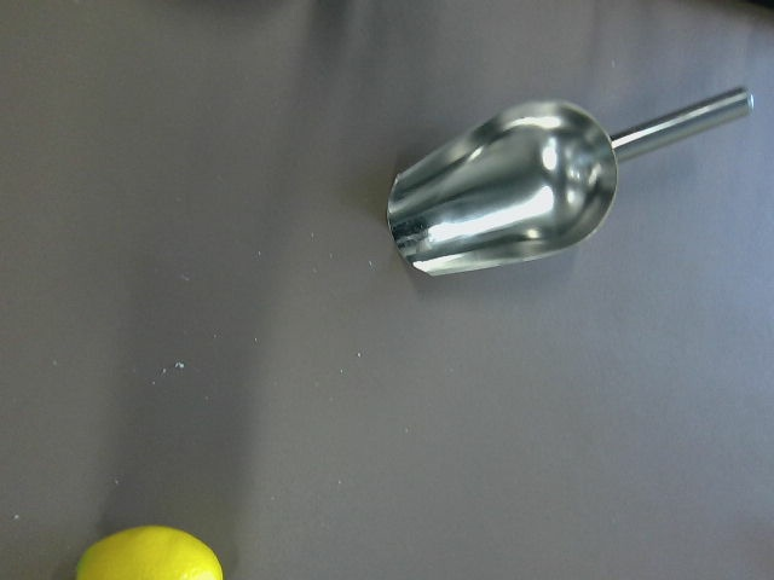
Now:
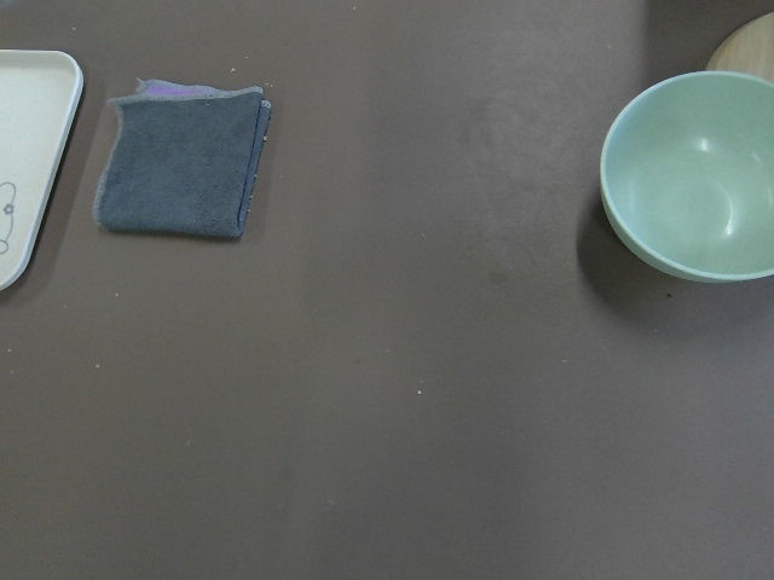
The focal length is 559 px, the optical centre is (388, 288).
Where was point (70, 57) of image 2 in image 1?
out of view
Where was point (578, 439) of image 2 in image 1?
[71, 77]
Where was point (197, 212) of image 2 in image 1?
out of view
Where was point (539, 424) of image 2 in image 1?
[37, 58]
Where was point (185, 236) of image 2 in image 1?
out of view
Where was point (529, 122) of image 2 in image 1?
out of view
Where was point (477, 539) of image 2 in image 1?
out of view
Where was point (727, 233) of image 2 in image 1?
out of view
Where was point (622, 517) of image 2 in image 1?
[94, 150]
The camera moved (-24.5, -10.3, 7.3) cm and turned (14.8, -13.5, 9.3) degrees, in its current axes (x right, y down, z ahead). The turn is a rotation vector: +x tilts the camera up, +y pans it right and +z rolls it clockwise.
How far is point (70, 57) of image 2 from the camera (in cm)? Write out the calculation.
In image 1: out of view, so can't triangulate
Estimated depth ~ 48.6 cm
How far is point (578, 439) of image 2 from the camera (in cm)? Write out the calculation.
In image 1: (71, 77)
Lens distortion: small
Without the rotation = (71, 77) rotated by (-14.8, 13.5, -9.3) degrees = (223, 278)
Disparity in x = 223 - 578 = -355 px
Pixels from centre = 223 - 388 = -165 px
Depth = (focal length * move right - pixels from centre * move ahead) / disparity = (559 * (-24.5) - (-165) * 7.3) / (-355) = (-13695.5 - (-1204.5)) / (-355) = -12491 / (-355) = 35.2 cm
